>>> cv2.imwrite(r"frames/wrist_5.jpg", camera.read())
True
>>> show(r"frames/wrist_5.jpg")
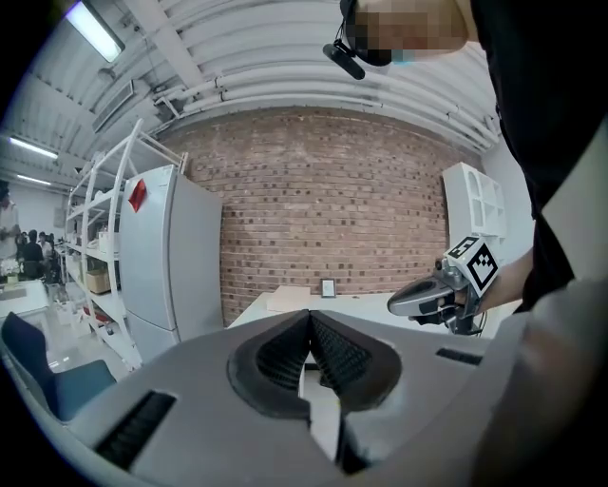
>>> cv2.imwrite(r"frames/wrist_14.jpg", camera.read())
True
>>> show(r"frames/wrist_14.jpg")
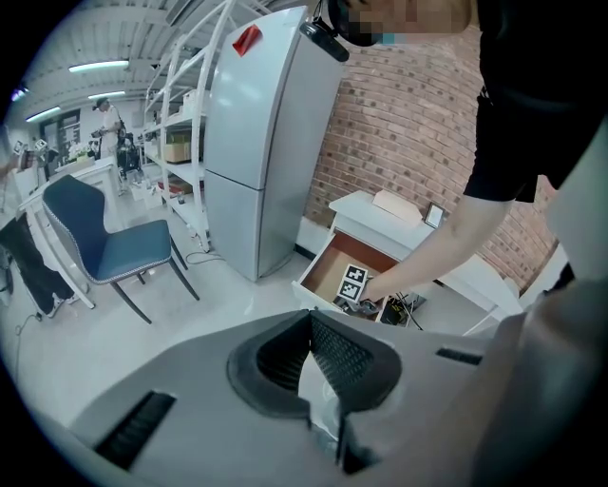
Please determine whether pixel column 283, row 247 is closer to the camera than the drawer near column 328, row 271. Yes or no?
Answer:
no
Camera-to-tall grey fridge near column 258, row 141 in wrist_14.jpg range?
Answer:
Seen from the camera, the tall grey fridge near column 258, row 141 in wrist_14.jpg lies at a depth of 19.2 inches.
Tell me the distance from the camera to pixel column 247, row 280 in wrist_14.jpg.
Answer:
Pixel column 247, row 280 in wrist_14.jpg sits 38.5 inches from the camera.
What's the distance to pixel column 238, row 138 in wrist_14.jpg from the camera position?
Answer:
Measured from the camera, pixel column 238, row 138 in wrist_14.jpg is 20.4 inches away.
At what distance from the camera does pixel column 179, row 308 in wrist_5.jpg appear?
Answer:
From where the picture was taken, pixel column 179, row 308 in wrist_5.jpg is about 23.2 inches away.
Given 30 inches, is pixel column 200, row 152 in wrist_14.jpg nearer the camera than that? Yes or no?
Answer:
no
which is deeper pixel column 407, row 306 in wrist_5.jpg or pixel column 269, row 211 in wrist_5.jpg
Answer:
When pixel column 407, row 306 in wrist_5.jpg and pixel column 269, row 211 in wrist_5.jpg are compared by camera distance, the farther is pixel column 269, row 211 in wrist_5.jpg.
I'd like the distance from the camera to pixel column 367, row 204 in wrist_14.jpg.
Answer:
Looking through the camera, pixel column 367, row 204 in wrist_14.jpg is about 25.2 inches away.
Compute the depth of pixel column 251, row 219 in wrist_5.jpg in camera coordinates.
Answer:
The distance from the camera to pixel column 251, row 219 in wrist_5.jpg comes out to 43.6 inches.
